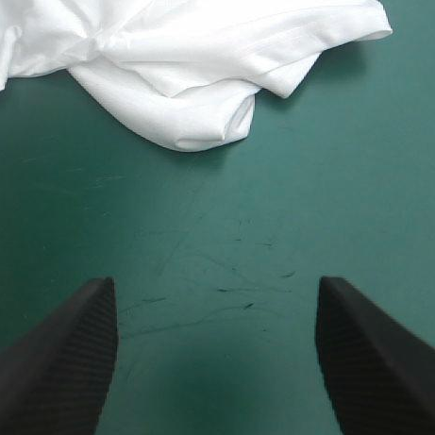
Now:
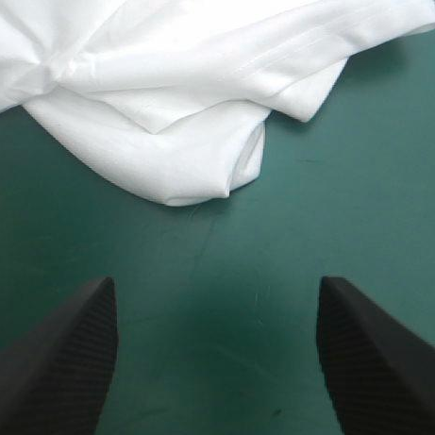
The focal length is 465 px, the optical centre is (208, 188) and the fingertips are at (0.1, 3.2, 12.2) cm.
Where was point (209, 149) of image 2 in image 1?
[211, 107]
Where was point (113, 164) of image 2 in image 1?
[136, 116]
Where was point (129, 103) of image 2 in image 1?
[153, 72]
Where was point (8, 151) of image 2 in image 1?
[53, 102]
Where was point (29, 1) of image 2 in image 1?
out of view
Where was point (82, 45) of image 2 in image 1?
[121, 26]
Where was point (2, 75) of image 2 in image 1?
[56, 44]
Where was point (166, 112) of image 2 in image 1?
[180, 81]
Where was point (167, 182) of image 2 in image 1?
[178, 126]
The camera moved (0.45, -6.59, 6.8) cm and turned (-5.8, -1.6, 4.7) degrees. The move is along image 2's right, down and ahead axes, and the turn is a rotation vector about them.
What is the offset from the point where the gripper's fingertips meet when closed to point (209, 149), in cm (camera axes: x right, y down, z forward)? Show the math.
Match in image 1: (211, 107)
Lens distortion: small
Corrected for the turn = (211, 107) rotated by (5.8, 1.6, -4.7) degrees = (215, 57)
Parallax in y = 57 - 149 = -92 px
Pixels from centre = 57 - 188 = -131 px
Depth = (focal length × move down - pixels from centre × move ahead) / parallax = (465 × (-6.59) - (-131) × 6.8) / (-92) = (-3064.35 - (-890.8)) / (-92) = -2173.55 / (-92) = 23.6 cm
Right of the camera = (x - centre x) × depth / focal length = (209 - 208) × 23.6 / 465 = 0.1 cm
Down from the camera = (y - centre y) × depth / focal length = (149 - 188) × 23.6 / 465 = -2.0 cm
From the fingertips = (right, down, depth) - fingertips = (0.1, -2.0, 23.6) - (0.1, 3.2, 12.2) = (0.0, -5.2, 11.4) cm
Is that point where the fingertips would close? no
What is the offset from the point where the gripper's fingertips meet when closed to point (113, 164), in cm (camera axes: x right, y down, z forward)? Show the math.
Match in image 1: (136, 116)
Lens distortion: small
Corrected for the turn = (136, 116) rotated by (5.8, 1.6, -4.7) degrees = (140, 73)
Parallax in y = 73 - 164 = -91 px
Pixels from centre = 73 - 188 = -115 px
Depth = (focal length × move down - pixels from centre × move ahead) / parallax = (465 × (-6.59) - (-115) × 6.8) / (-91) = (-3064.35 - (-782)) / (-91) = -2282.35 / (-91) = 25.1 cm
Right of the camera = (x - centre x) × depth / focal length = (113 - 208) × 25.1 / 465 = -5.1 cm
Down from the camera = (y - centre y) × depth / focal length = (164 - 188) × 25.1 / 465 = -1.3 cm
From the fingertips = (right, down, depth) - fingertips = (-5.1, -1.3, 25.1) - (0.1, 3.2, 12.2) = (-5.2, -4.5, 12.9) cm
Is that point where the fingertips would close? no
